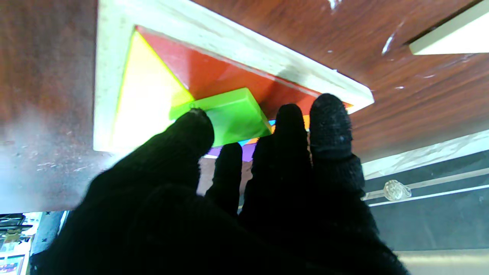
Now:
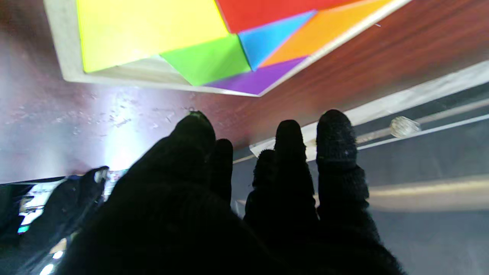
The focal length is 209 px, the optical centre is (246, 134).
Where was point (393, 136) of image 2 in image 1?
[386, 198]
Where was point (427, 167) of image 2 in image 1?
[421, 235]
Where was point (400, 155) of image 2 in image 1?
[394, 219]
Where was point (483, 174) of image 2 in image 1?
[476, 248]
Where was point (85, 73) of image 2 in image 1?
[109, 145]
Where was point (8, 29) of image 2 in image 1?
[62, 119]
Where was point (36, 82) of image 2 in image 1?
[71, 146]
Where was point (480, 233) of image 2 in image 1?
out of view
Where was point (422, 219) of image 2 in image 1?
out of view
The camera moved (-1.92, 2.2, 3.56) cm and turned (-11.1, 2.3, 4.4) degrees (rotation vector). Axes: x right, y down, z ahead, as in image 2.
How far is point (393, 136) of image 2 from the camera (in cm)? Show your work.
In image 1: (386, 198)
Lens distortion: small
Without the rotation = (386, 198) rotated by (11.1, -2.3, -4.4) degrees = (372, 145)
Disparity in x = 372 − 393 = -21 px
Pixels from centre = 372 − 246 = 126 px
Depth = (focal length × move right − pixels from centre × move ahead) ÷ disparity = (209 × (-1.92) − 126 × 3.56) ÷ (-21) = (-401.28 − 448.56) ÷ (-21) = -849.84 ÷ (-21) = 40.5 cm
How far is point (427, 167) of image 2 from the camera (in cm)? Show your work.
In image 1: (421, 235)
Lens distortion: small
Without the rotation = (421, 235) rotated by (11.1, -2.3, -4.4) degrees = (402, 175)
Disparity in x = 402 − 427 = -25 px
Pixels from centre = 402 − 246 = 156 px
Depth = (focal length × move right − pixels from centre × move ahead) ÷ disparity = (209 × (-1.92) − 156 × 3.56) ÷ (-25) = (-401.28 − 555.36) ÷ (-25) = -956.64 ÷ (-25) = 38.3 cm
